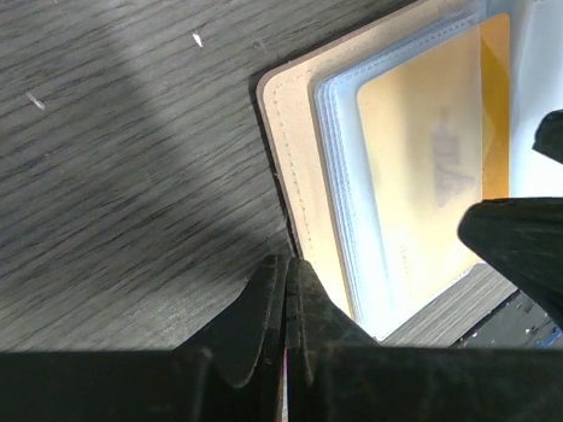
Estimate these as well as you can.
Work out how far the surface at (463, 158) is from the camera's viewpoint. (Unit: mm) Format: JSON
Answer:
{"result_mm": 159}
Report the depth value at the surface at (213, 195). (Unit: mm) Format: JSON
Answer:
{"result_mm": 130}
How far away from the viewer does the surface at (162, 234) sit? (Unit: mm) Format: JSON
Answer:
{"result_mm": 127}
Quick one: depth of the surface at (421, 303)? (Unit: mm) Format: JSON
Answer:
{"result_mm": 180}
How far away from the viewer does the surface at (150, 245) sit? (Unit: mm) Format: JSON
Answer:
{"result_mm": 126}
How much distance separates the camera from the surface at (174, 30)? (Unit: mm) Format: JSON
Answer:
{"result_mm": 107}
